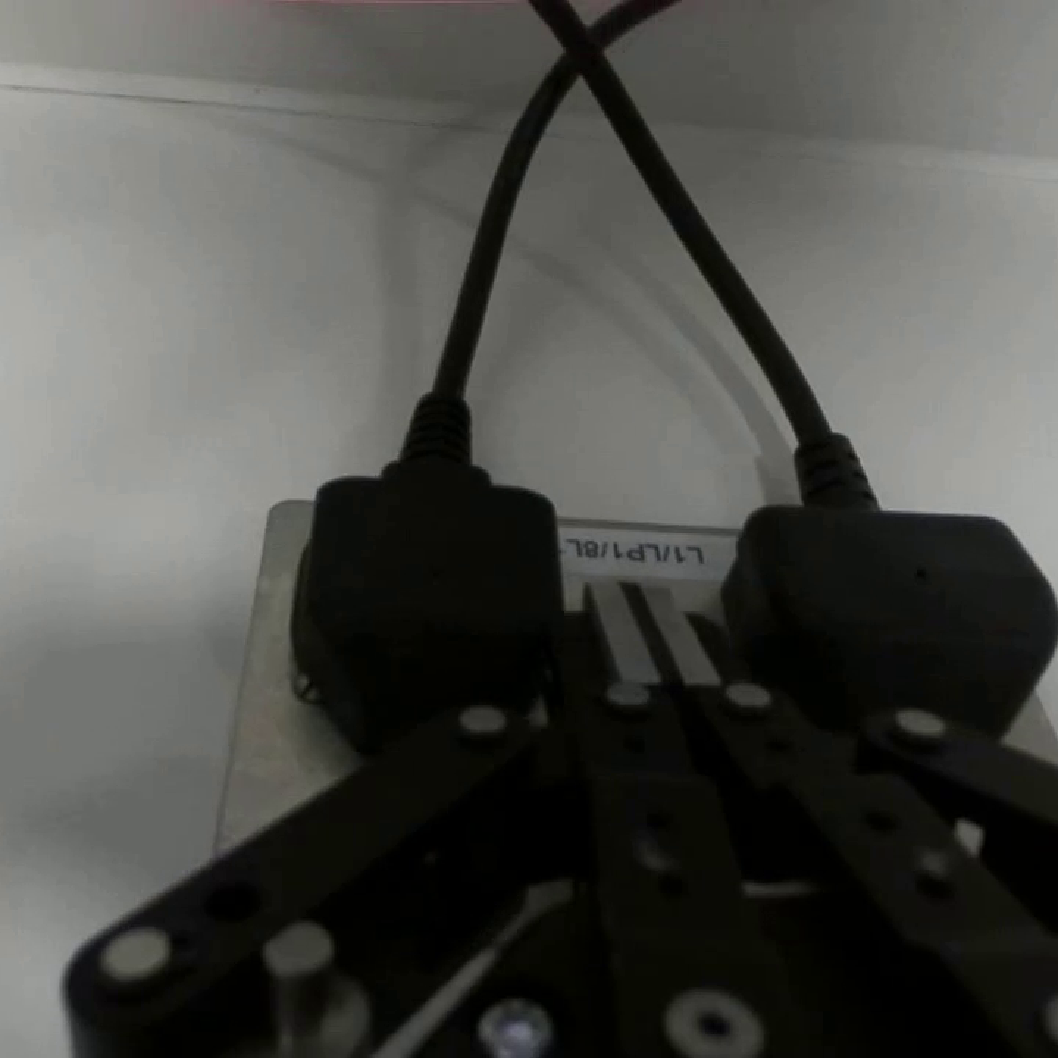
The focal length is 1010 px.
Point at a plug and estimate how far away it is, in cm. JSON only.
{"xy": [429, 578], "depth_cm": 16.6}
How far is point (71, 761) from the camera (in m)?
0.165
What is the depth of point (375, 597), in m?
0.162
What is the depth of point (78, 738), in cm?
16.8
